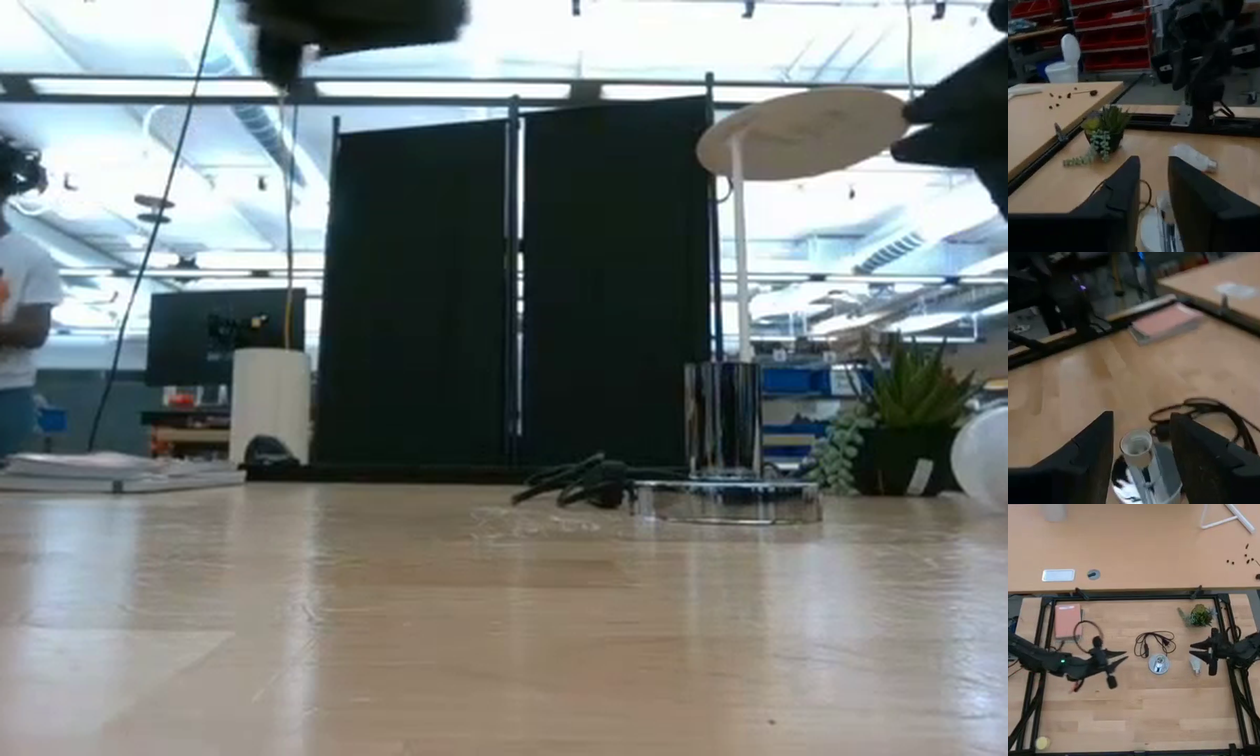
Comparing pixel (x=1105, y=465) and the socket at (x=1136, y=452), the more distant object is the socket at (x=1136, y=452).
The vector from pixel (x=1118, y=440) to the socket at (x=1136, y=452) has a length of 0.119 m.
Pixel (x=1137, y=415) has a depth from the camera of 0.416 m.
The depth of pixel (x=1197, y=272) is 1.087 m.
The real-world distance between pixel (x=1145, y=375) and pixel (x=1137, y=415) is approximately 0.122 m.
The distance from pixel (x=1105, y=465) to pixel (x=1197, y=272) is 1.178 m.
